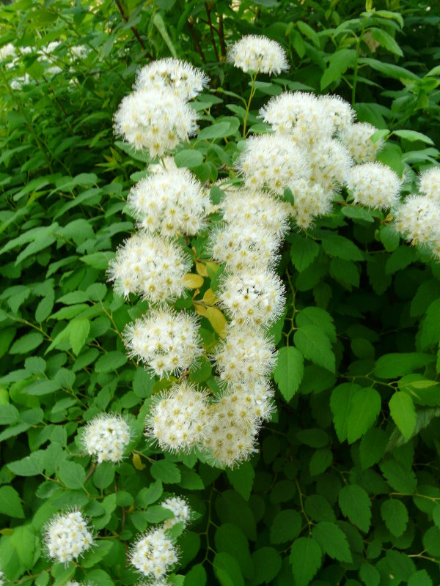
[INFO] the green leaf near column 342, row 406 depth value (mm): 438
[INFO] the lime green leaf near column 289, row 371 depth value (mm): 413
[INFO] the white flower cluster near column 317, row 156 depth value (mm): 423
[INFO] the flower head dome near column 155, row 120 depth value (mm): 380
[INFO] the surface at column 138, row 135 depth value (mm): 386
